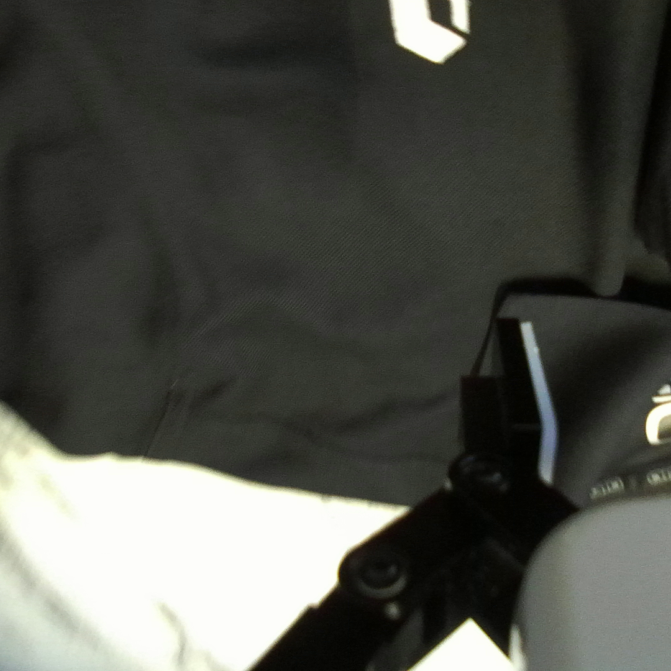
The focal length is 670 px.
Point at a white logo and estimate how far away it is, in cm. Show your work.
Pixel: (427, 38)
Edges: (394, 31), (468, 31)
Apparent span = 468 - 394 = 74 px
Actual span ≈ 2.0 cm
Depth = focal length * actual span / apparent span = 670 * 2.0 / 74 = 18.1 cm
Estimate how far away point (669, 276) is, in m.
0.222
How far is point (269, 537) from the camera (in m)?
0.301
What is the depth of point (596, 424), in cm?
23.6
